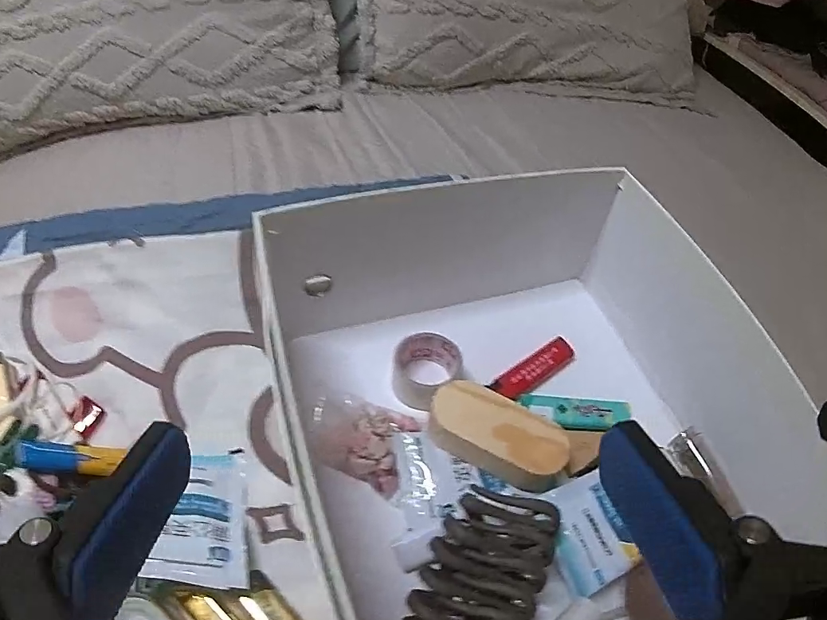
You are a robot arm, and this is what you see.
For the teal lighter near x=574, y=413 versus the white box near x=503, y=266 in the camera frame, the vertical direction is down.
To sit at the horizontal centre of the frame, the teal lighter near x=574, y=413 should move left.
The vertical direction in the picture that takes the wooden block near x=476, y=424 to the white box near x=503, y=266 is up.
